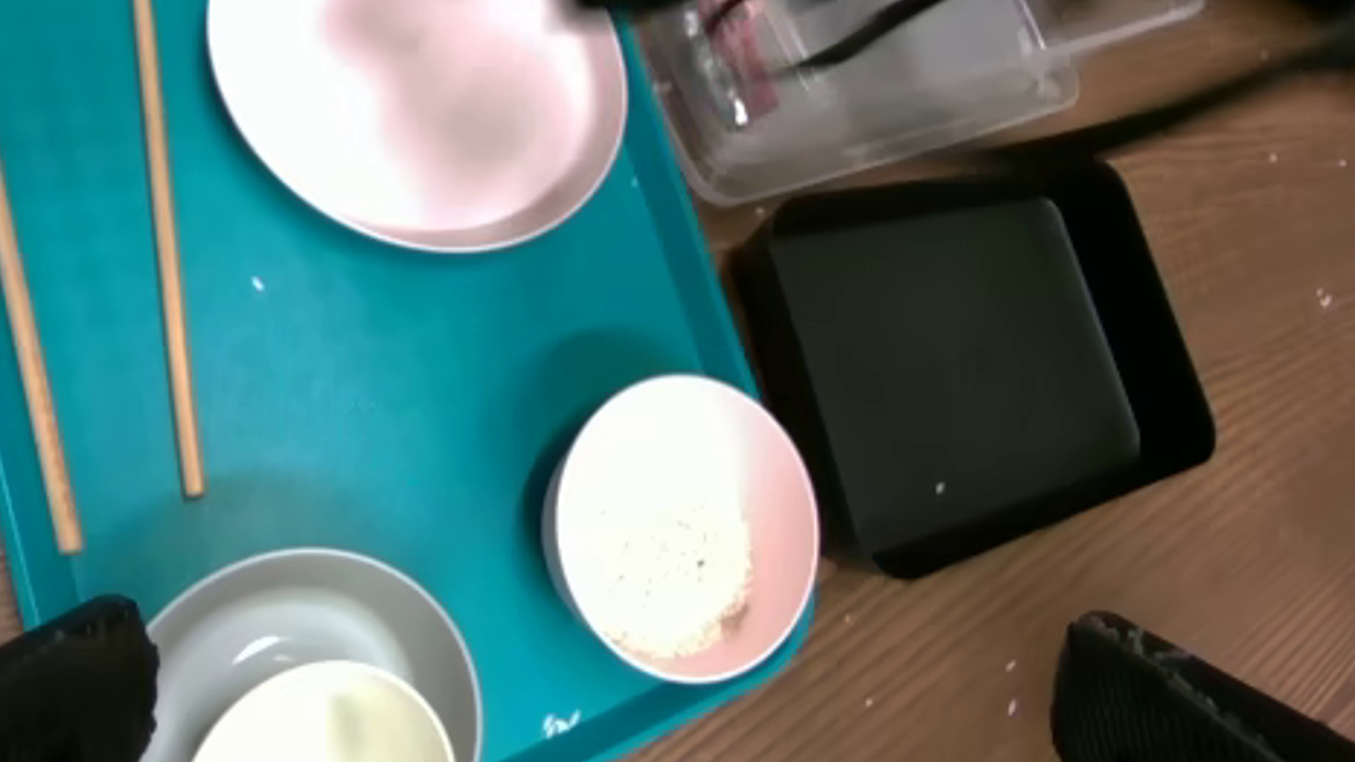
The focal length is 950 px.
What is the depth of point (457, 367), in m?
0.403
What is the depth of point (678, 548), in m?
0.407
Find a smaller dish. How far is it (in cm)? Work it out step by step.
Pixel: (678, 516)
Endpoints: (585, 427), (789, 631)
Apparent size = sqrt((789 - 585)**2 + (631 - 427)**2) = 288 px
Real size ~ 12.1 cm
Distance from the camera = focal length * real size / apparent size = 950 * 12.1 / 288 = 39.9 cm
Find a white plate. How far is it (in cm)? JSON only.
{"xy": [420, 88], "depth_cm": 42.5}
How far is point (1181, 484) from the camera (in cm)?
56.9
